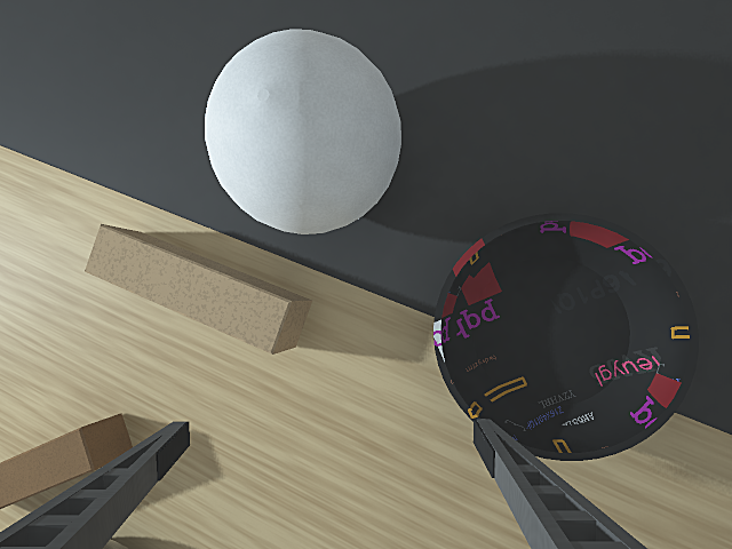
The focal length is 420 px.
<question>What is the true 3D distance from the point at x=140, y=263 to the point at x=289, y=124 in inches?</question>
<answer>4</answer>
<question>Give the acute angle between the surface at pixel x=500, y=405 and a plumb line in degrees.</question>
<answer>45</answer>
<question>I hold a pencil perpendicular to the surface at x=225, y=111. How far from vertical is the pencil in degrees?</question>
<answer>23</answer>
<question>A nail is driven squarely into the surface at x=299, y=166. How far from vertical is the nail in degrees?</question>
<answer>37</answer>
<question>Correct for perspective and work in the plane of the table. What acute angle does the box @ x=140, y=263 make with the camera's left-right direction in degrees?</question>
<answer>21</answer>
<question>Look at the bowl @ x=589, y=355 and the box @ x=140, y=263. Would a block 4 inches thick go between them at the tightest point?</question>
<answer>no</answer>
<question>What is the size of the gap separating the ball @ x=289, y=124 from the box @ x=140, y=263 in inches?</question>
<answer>1</answer>
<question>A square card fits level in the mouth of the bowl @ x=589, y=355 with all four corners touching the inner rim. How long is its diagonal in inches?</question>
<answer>3</answer>
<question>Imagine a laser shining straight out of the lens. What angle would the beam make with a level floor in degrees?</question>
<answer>77</answer>
